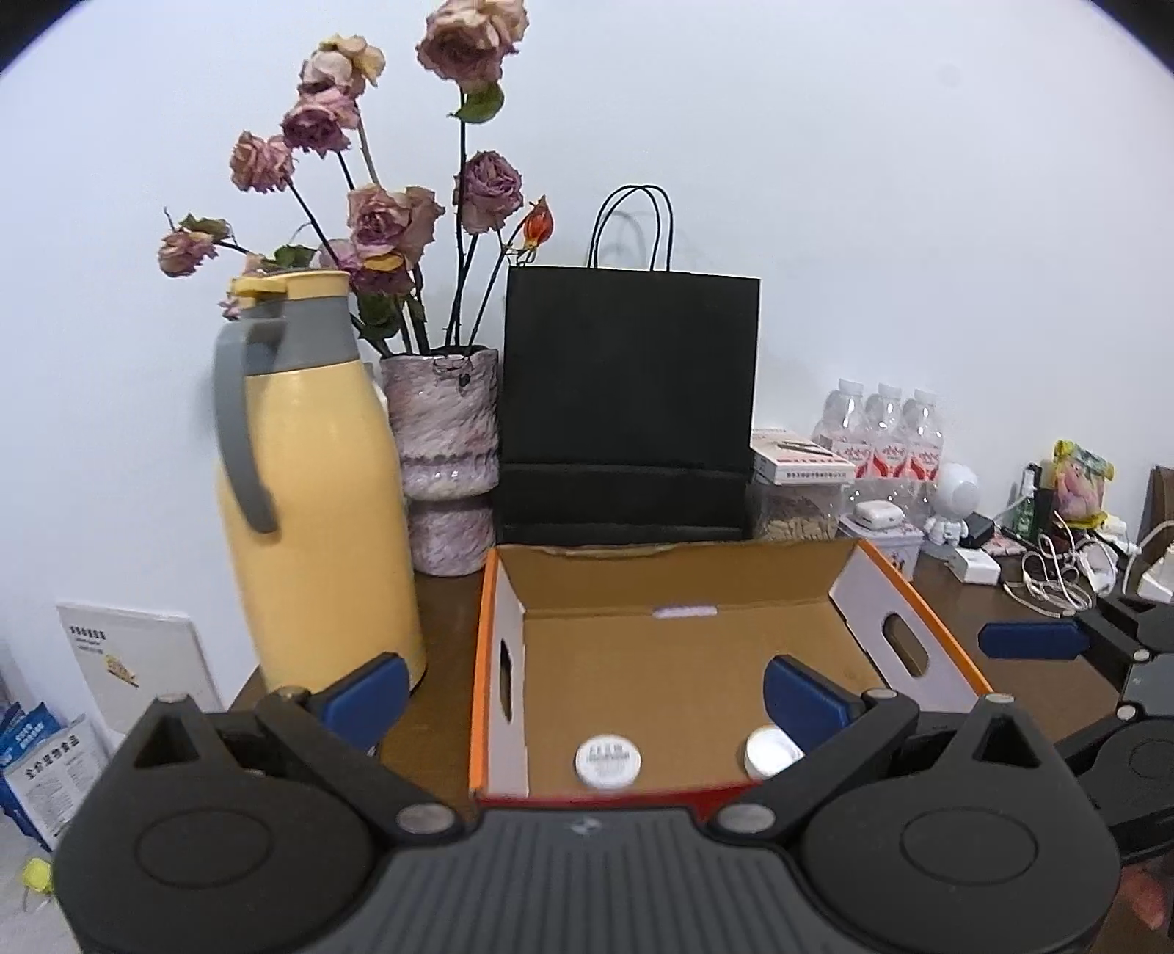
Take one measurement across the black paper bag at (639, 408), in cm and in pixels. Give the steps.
Real size ≈ 25.5 cm
Edges: (499, 403), (752, 413)
Size in the image = √((752 - 499)² + (413 - 403)²) = 253 px
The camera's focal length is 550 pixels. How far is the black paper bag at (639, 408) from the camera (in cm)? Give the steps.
Distance from the camera = focal length × real size / size in the image = 550 × 25.5 / 253 = 55.4 cm
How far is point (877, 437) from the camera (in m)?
0.628
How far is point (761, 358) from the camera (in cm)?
61.9
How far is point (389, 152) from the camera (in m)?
0.498
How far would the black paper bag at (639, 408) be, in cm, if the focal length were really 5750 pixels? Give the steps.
Distance from the camera = focal length × real size / size in the image = 5750 × 25.5 / 253 = 579.5 cm
